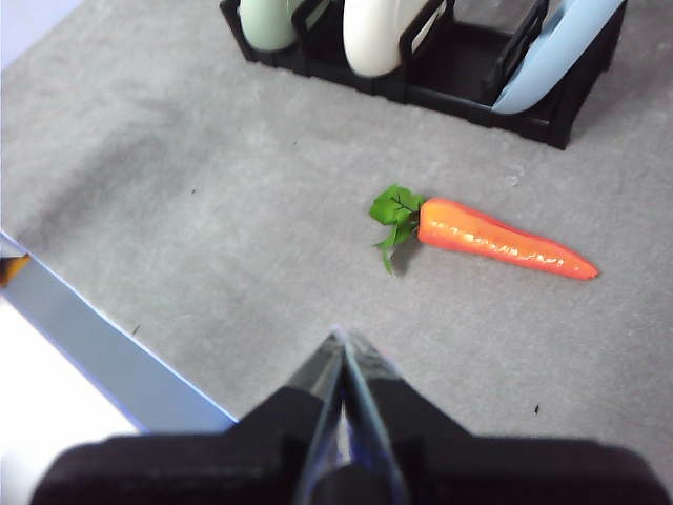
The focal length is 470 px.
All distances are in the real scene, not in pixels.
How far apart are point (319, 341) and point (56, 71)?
61.2 cm

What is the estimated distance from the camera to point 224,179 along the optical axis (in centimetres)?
51.1

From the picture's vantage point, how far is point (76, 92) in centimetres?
66.2

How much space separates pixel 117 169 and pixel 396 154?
33.1 cm

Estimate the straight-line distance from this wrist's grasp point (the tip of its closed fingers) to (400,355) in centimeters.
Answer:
25.1

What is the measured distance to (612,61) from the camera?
463 mm

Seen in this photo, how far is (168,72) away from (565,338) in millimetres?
573

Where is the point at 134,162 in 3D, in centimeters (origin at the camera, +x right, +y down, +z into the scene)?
(-24.7, -10.4, 55.9)

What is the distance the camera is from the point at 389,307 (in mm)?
395

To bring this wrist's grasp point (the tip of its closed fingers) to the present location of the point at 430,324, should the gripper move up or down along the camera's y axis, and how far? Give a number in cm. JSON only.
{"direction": "down", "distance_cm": 3.3}

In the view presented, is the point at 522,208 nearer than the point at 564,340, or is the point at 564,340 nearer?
the point at 564,340

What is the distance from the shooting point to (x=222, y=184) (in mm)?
508

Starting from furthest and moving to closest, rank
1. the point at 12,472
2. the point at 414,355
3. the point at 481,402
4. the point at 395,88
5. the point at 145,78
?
the point at 145,78 > the point at 395,88 > the point at 12,472 > the point at 414,355 > the point at 481,402

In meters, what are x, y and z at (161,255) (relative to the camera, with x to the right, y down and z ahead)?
(-0.185, 0.004, 0.479)

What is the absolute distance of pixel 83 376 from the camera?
0.43 meters

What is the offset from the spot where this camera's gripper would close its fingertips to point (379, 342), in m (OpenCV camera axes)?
(0.028, 0.048, 0.250)

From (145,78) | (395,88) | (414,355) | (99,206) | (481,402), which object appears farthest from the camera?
(145,78)

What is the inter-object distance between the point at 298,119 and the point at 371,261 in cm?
20.6

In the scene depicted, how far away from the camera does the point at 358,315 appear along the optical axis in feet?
1.31

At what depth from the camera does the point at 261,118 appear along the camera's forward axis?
54.6 cm

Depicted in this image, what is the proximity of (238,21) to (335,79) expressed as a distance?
0.14m

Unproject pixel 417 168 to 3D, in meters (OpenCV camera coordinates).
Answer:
(0.071, -0.079, 0.458)

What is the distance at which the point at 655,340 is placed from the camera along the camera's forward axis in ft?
1.10

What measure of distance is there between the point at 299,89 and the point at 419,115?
152 millimetres

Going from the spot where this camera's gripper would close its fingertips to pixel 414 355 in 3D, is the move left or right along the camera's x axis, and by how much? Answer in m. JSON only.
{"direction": "right", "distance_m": 0.055}

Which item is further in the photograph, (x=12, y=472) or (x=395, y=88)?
(x=395, y=88)

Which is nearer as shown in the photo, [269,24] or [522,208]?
[522,208]
